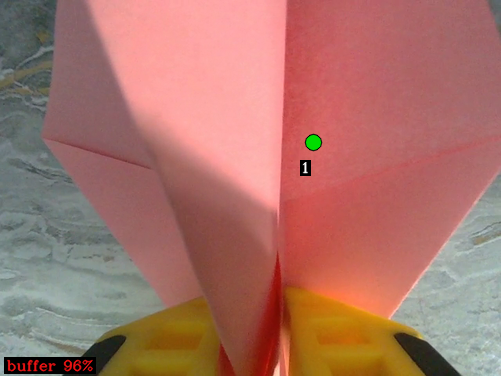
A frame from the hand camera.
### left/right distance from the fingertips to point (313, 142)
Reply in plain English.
Roughly 14 millimeters to the right.

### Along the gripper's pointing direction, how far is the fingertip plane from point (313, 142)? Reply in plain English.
Estimated 9 millimeters.

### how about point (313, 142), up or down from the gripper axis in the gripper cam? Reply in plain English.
It has to go up to point at point (313, 142).

